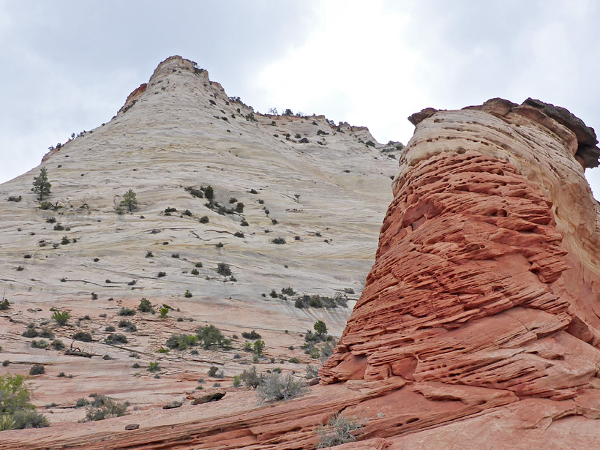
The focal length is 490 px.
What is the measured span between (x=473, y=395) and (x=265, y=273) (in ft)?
89.5

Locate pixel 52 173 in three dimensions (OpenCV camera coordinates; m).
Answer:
(-25.69, -5.34, 51.81)

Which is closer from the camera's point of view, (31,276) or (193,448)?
(193,448)

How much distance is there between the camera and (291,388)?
29.7 ft

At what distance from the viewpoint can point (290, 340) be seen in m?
25.2

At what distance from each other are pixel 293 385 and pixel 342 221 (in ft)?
127

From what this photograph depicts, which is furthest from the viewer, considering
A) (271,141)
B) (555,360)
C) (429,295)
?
(271,141)

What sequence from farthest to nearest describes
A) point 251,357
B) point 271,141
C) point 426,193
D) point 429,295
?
point 271,141, point 251,357, point 426,193, point 429,295

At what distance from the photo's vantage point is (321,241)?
1659 inches

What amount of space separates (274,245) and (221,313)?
43.2ft

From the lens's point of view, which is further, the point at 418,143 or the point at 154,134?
the point at 154,134

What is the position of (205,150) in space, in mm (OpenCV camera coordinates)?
(-11401, -9009, 60466)

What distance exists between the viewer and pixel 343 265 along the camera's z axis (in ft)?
124

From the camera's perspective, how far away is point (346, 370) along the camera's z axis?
30.6ft

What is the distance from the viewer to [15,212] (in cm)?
4166

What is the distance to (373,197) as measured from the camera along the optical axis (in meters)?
58.4

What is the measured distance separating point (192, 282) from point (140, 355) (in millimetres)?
10520

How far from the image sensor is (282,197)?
5239 centimetres

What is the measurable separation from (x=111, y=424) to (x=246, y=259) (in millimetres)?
26613

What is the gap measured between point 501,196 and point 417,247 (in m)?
2.01

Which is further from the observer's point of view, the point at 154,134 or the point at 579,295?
the point at 154,134

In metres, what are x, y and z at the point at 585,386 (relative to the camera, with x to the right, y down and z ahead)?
(4.45, 2.52, 7.43)

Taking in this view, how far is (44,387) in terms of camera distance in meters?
15.6
